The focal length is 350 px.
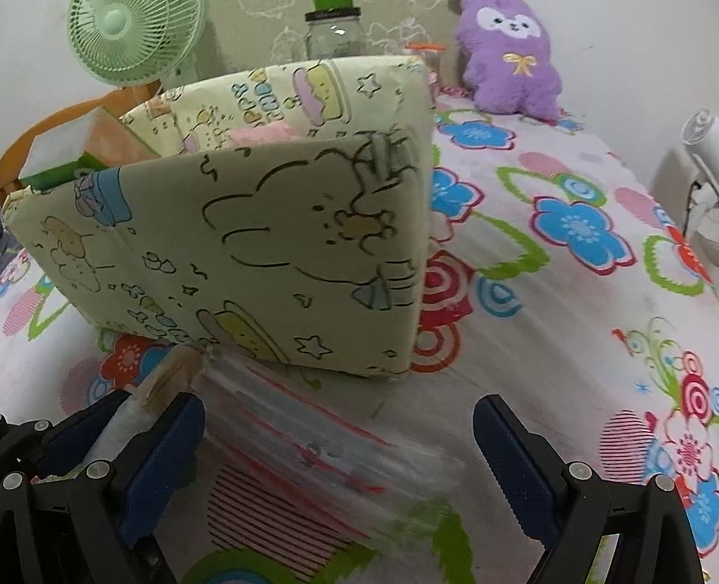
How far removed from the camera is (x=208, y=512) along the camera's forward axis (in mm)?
100

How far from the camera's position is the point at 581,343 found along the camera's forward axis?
138 mm

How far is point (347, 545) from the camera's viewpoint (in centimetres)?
9.2

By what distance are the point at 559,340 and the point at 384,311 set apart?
3.80 inches

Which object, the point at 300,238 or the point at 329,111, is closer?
the point at 300,238

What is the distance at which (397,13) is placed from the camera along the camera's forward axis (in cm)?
40.4

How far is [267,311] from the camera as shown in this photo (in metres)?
0.112

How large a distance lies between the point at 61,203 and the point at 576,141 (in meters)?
0.444

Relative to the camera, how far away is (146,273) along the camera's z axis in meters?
0.110

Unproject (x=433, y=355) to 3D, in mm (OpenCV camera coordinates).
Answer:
(32, 27, 143)

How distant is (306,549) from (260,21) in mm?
651

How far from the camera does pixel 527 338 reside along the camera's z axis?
0.144 meters

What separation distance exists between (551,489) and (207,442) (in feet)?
0.405

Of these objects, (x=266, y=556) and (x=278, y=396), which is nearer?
(x=266, y=556)

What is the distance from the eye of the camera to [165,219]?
89 mm

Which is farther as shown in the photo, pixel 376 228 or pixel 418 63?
pixel 418 63

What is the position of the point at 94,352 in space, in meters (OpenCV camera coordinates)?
(-0.155, 0.035, 0.157)
